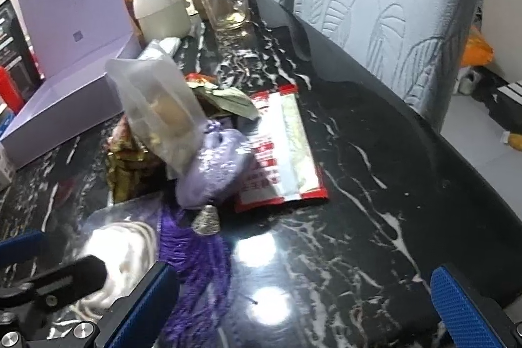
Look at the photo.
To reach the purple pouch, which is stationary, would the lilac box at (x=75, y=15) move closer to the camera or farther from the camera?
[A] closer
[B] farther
A
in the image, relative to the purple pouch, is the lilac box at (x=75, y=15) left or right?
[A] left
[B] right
A
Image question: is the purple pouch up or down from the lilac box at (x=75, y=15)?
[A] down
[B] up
A
